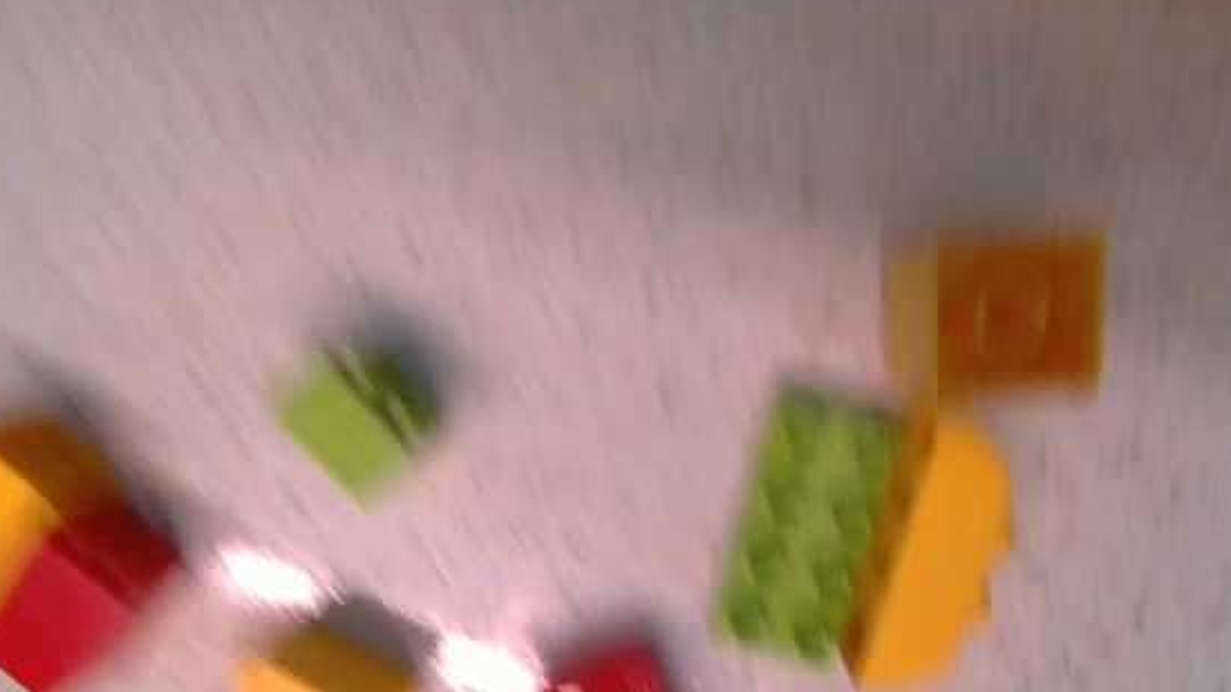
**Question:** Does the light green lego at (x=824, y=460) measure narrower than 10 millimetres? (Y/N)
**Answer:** N

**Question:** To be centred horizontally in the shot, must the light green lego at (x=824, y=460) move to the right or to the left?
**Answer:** left

